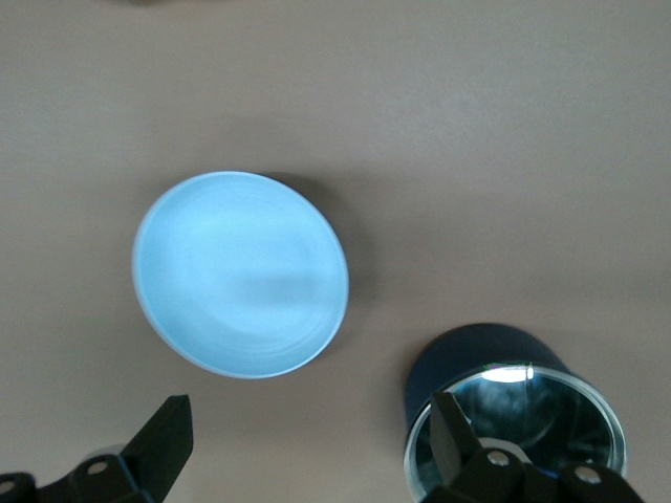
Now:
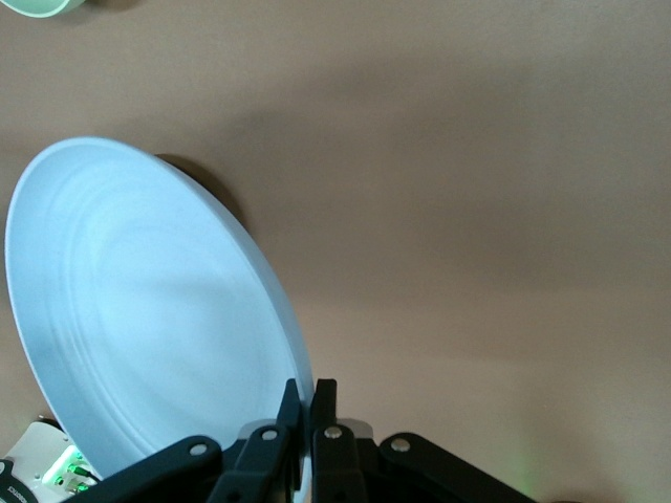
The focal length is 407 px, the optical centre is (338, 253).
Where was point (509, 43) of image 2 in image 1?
[126, 145]
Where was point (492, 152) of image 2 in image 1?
[125, 240]
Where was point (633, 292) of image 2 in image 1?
[266, 384]
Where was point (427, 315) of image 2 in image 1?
[86, 405]
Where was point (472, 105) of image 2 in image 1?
[102, 194]
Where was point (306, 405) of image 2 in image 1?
on the gripper
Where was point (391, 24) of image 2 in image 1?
[23, 111]
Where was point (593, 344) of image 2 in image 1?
[244, 437]
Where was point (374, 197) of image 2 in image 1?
[21, 274]
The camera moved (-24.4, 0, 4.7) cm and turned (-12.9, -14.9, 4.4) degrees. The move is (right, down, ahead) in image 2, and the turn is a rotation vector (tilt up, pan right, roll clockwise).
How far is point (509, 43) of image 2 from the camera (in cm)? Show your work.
Same point in image 1: (126, 145)
Lens distortion: small
Without the rotation = (126, 145) rotated by (12.9, 14.9, -4.4) degrees = (225, 68)
Parallax in x = 225 - 509 = -284 px
Pixels from centre = 225 - 338 = -113 px
Depth = (focal length · move right - pixels from centre · move ahead) / parallax = (407 · (-24.4) - (-113) · 4.7) / (-284) = (-9930.8 - (-531.1)) / (-284) = -9399.7 / (-284) = 33.1 cm
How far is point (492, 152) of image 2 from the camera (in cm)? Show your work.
Same point in image 1: (125, 240)
Lens distortion: small
Without the rotation = (125, 240) rotated by (12.9, 14.9, -4.4) degrees = (239, 163)
Parallax in x = 239 - 492 = -253 px
Pixels from centre = 239 - 338 = -99 px
Depth = (focal length · move right - pixels from centre · move ahead) / parallax = (407 · (-24.4) - (-99) · 4.7) / (-253) = (-9930.8 - (-465.3)) / (-253) = -9465.5 / (-253) = 37.4 cm
